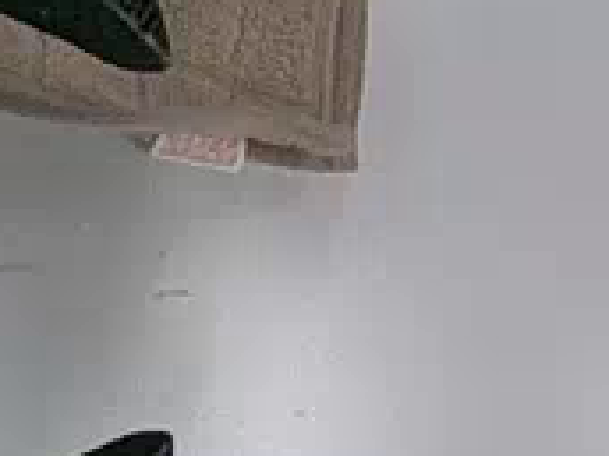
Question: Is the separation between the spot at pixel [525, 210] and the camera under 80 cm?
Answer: Yes

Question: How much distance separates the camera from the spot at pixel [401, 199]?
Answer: 31.1 cm

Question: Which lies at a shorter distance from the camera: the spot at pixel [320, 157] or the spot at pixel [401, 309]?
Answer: The spot at pixel [320, 157]

